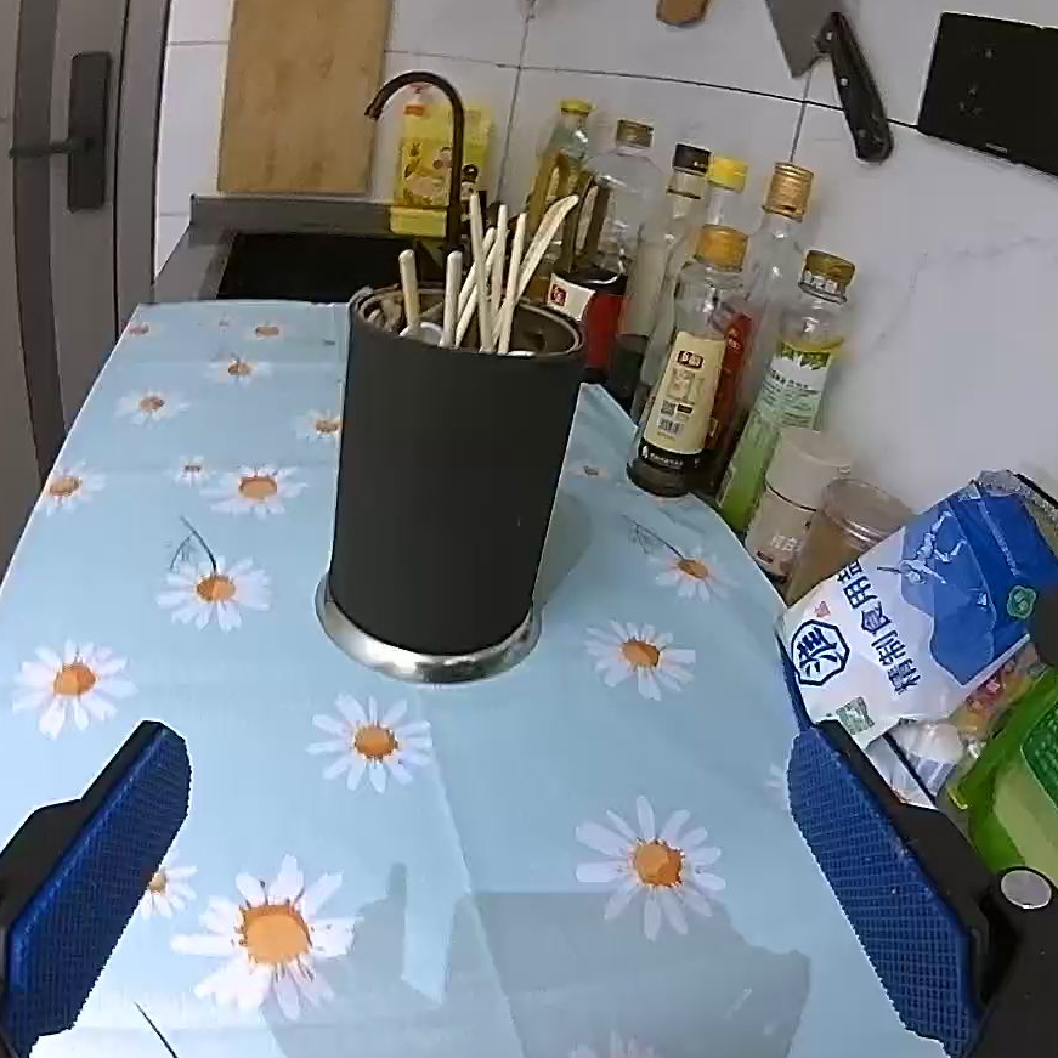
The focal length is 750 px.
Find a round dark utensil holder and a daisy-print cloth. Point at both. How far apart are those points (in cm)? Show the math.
Round dark utensil holder: pixel (453, 441), depth ≈ 30.0 cm
Daisy-print cloth: pixel (487, 978), depth ≈ 23.5 cm
Difference across the image ≈ 19.7 cm
Depth difference = 30.0 - 23.5 = 6.5 cm
Straight-line distance = √(difference across the image² + depth difference²) = √(19.7² + 6.5²) = 20.7 cm
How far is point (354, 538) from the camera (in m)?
0.346
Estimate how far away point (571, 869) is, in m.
0.281
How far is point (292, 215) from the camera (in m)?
1.140
